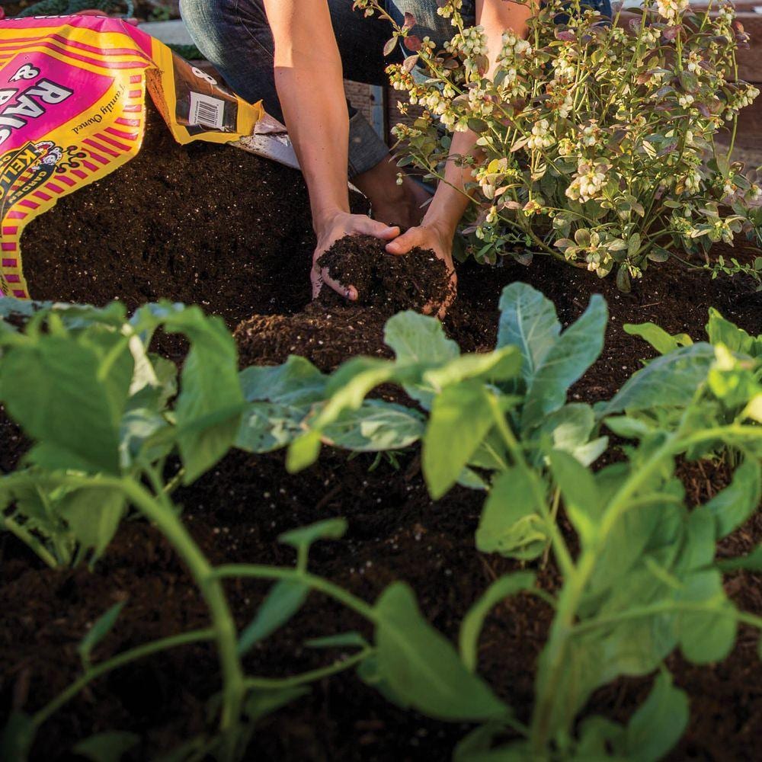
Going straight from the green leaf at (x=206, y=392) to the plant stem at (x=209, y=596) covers 133 millimeters.
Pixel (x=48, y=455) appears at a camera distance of 743 millimeters.
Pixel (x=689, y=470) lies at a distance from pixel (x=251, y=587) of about 351 millimeters.
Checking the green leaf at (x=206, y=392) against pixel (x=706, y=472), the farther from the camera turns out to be pixel (x=706, y=472).
